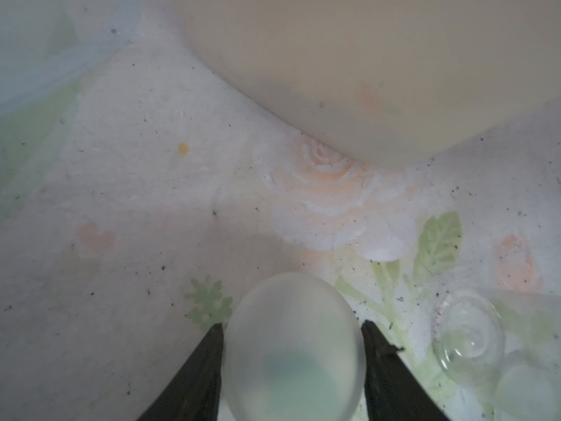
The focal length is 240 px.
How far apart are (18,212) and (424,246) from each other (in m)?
0.22

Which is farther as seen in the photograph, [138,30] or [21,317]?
[138,30]

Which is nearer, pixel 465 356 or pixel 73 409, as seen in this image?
pixel 73 409

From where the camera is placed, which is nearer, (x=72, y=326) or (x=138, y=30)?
(x=72, y=326)

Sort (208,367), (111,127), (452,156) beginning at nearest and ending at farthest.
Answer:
(208,367) < (111,127) < (452,156)

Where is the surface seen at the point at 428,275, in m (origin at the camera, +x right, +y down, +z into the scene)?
(0.092, 0.038, 0.143)

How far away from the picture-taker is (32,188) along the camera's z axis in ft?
0.40

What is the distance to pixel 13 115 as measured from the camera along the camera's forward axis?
12.6 centimetres

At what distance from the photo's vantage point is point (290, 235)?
0.445 feet

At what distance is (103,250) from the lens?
12.1cm

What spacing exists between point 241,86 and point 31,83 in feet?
0.35

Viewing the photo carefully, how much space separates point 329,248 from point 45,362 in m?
0.14

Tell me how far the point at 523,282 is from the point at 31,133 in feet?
0.99

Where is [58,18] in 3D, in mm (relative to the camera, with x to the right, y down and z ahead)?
(-125, -102, 139)

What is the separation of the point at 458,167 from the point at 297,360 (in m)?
0.17

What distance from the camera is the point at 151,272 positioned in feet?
0.40

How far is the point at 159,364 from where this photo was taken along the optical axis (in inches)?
4.56

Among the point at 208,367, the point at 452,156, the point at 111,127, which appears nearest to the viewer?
the point at 208,367

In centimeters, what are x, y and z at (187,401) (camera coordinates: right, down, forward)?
(-2.4, 4.7, 6.6)

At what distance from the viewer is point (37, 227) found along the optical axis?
0.12m

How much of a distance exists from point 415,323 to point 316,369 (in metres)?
0.09

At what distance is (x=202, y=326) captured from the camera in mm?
121

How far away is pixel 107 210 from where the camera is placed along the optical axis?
0.409ft
